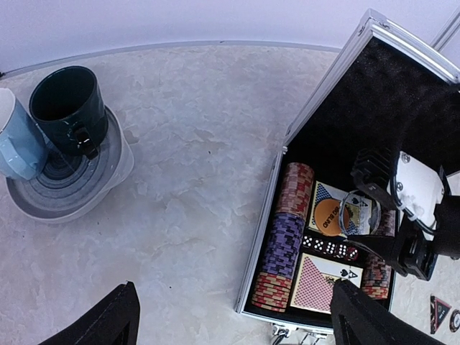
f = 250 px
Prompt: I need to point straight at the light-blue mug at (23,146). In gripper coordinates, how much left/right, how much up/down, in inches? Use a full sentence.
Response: Aligning the claw with the light-blue mug at (23,146) in gripper coordinates takes 8.8 inches left and 0.8 inches up.

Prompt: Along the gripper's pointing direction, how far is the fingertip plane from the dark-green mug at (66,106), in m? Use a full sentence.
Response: Along where the gripper points, the separation between its tips and the dark-green mug at (66,106) is 0.235 metres.

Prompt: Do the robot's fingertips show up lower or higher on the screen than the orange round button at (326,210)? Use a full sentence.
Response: The robot's fingertips are lower in the camera image.

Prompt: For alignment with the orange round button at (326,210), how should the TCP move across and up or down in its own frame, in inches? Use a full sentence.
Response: To center the orange round button at (326,210) on the tool axis, the gripper moves 4.7 inches right and 3.5 inches down.

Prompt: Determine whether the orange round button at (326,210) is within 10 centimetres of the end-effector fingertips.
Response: no

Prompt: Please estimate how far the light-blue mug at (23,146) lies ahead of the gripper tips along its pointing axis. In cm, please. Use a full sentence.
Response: Projected onto the approach axis, the distance from the fingertips to the light-blue mug at (23,146) comes to 14.0 centimetres.

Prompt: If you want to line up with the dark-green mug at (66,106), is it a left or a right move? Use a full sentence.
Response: With the gripper as reference, the dark-green mug at (66,106) sits to the left.

